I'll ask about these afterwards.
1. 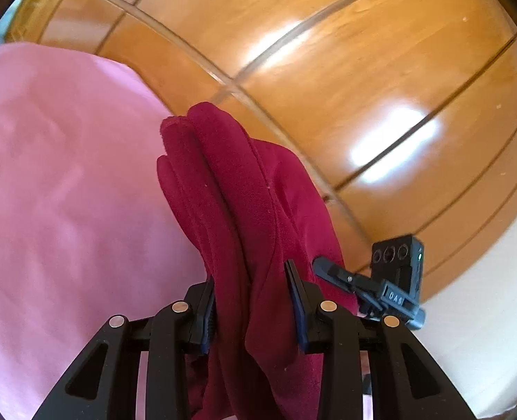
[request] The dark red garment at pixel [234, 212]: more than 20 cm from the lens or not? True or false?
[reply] false
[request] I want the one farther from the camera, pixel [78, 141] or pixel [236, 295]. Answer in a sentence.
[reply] Pixel [78, 141] is further.
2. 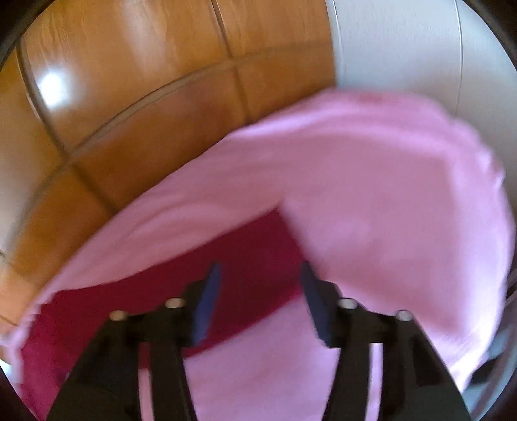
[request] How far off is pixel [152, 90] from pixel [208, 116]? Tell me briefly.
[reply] About 14.4 cm apart.
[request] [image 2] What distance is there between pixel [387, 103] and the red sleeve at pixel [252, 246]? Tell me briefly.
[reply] Best guess: 39.8 cm.
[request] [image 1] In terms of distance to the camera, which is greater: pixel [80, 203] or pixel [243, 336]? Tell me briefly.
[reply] Pixel [80, 203], I'd say.
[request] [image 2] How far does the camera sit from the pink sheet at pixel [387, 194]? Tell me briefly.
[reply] Maybe 18.4 cm.
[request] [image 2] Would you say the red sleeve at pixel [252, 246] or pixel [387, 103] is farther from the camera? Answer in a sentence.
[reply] Pixel [387, 103], it's more distant.
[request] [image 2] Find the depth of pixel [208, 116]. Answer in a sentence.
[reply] Pixel [208, 116] sits about 39.4 cm away.
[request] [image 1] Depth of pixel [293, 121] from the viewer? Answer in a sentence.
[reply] That's 47.0 cm.
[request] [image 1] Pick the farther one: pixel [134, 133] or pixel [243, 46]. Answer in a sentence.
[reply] The more distant is pixel [243, 46].
